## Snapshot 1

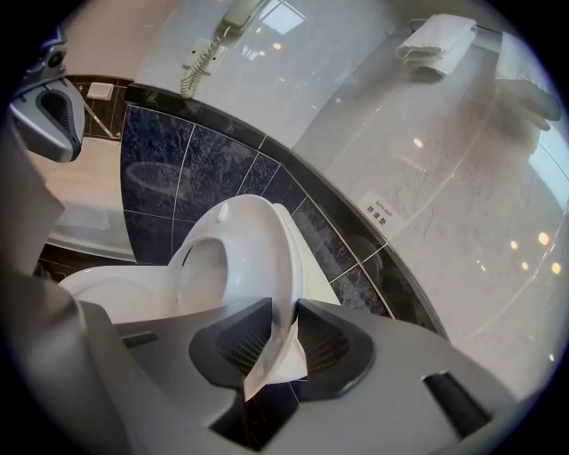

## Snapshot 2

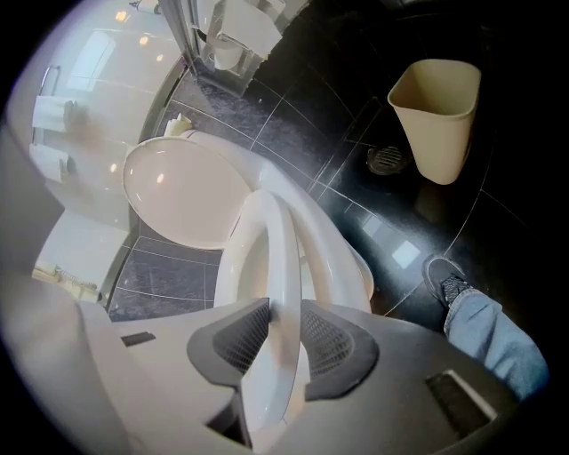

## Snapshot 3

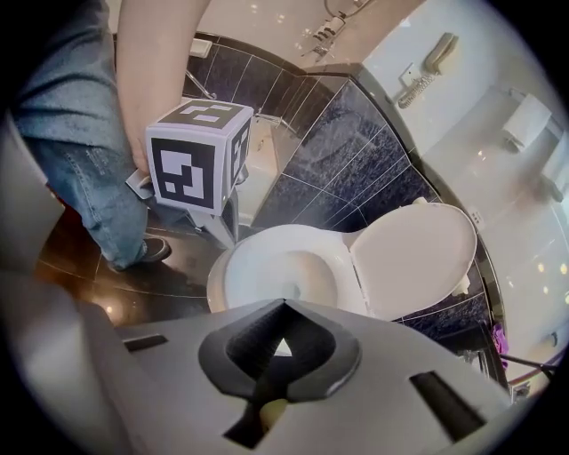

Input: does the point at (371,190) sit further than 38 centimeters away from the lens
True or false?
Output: true
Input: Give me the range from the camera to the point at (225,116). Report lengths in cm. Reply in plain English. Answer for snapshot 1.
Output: 31.1 centimeters.
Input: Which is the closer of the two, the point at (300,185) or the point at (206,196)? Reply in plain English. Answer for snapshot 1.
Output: Closer: the point at (300,185)
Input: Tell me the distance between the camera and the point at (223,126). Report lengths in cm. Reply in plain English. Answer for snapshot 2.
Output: Close to 44.5 centimeters.
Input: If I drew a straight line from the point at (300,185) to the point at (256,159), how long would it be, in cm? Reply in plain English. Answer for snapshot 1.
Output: Around 20.4 centimeters, point to point.
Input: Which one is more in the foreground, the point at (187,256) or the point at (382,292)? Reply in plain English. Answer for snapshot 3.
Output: I'd say the point at (382,292).
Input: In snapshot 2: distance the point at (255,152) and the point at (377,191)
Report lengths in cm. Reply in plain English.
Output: Straight line: 57.2 centimeters.
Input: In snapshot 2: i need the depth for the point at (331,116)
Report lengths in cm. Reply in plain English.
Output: It's 55.4 centimeters away.
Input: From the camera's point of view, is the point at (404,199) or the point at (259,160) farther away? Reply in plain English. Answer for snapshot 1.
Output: The point at (259,160) is deeper.
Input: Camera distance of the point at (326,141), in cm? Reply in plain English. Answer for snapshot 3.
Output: Close to 42.2 centimeters.
